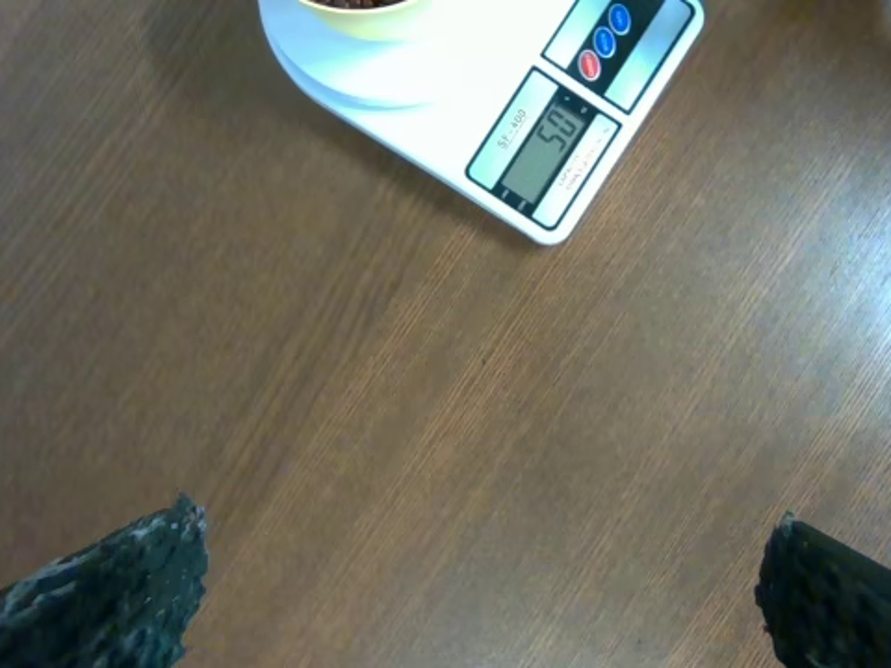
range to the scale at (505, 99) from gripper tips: 26.4 centimeters.
